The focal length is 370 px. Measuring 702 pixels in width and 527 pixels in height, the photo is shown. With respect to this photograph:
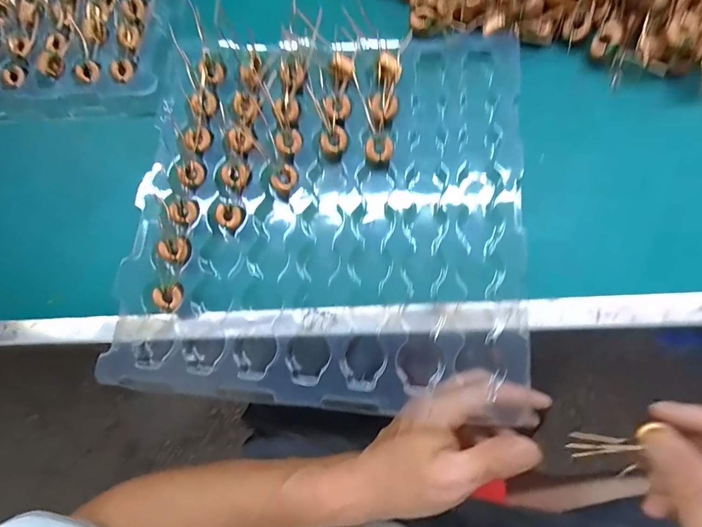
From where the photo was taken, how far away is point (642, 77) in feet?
0.942

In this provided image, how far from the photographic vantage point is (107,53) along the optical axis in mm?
336

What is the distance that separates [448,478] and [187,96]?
0.349 m

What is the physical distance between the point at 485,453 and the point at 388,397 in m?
0.075

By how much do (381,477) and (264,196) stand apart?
0.729 feet

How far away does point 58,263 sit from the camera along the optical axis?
26.41 inches

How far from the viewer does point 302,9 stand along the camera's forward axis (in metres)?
0.344

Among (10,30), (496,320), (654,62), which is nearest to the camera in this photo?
(496,320)

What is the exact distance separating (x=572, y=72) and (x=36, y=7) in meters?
0.492

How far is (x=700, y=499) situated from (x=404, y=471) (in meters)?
0.155

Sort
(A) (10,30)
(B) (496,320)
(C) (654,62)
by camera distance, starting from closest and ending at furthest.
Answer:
(B) (496,320), (C) (654,62), (A) (10,30)

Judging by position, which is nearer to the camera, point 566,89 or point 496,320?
point 496,320

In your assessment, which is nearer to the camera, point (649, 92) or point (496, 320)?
point (496, 320)

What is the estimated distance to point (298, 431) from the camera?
1.353ft

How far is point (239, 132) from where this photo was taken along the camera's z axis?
0.297 metres

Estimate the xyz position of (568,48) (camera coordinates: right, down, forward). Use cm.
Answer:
(17.5, -17.3, 29.8)

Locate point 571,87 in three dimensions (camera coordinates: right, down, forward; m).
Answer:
(0.178, -0.142, 0.298)

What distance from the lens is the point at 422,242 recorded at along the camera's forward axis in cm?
27.3

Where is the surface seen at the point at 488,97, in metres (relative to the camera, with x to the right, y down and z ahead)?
(0.110, -0.133, 0.296)

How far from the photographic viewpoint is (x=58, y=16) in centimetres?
34.9

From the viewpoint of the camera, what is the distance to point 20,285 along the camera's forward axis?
0.614m

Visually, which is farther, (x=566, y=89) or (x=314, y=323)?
(x=566, y=89)

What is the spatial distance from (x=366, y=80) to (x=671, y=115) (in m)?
0.234
